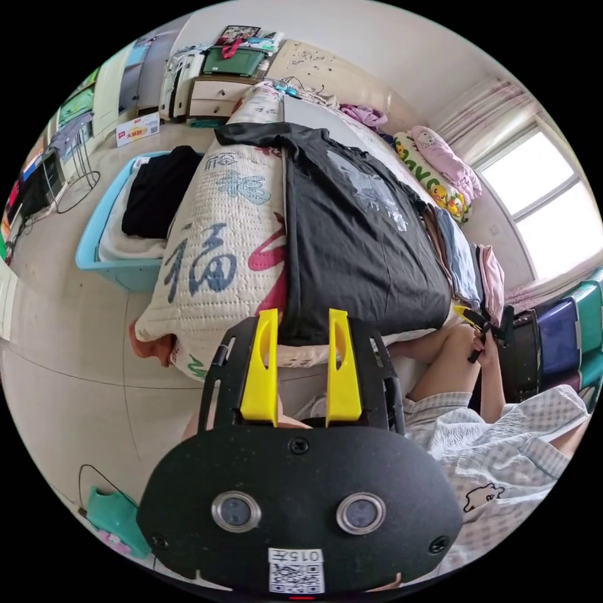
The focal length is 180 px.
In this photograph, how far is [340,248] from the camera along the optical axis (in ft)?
0.946

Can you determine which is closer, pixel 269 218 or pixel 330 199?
pixel 269 218

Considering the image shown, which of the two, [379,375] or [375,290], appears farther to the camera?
[375,290]

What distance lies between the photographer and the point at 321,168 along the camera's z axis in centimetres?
32.5

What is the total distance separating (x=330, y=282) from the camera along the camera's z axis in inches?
10.14

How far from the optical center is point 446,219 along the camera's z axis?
1.851 ft

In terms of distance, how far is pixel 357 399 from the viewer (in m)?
0.065

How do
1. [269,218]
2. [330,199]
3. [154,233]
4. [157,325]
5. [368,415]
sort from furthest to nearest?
[154,233] > [330,199] > [269,218] > [157,325] > [368,415]

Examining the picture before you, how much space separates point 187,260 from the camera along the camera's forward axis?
0.630ft

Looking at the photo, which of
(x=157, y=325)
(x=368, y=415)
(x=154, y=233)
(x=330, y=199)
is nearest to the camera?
(x=368, y=415)

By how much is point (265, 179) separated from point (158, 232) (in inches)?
16.42

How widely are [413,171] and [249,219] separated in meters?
1.831

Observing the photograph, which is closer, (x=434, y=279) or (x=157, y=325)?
(x=157, y=325)

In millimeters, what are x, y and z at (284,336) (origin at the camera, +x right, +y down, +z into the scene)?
(-26, 40, 234)

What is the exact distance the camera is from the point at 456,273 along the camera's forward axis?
532 mm

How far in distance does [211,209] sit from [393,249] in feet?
1.260

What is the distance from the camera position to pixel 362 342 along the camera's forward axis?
91mm

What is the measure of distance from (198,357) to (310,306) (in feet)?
0.583

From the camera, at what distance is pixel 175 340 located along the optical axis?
1.069 feet

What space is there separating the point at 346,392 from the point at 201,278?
20.0 centimetres

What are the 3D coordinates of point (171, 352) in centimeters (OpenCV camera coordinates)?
(-31.1, 10.5, 33.3)

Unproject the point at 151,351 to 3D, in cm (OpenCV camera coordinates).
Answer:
(-34.7, 10.1, 30.2)
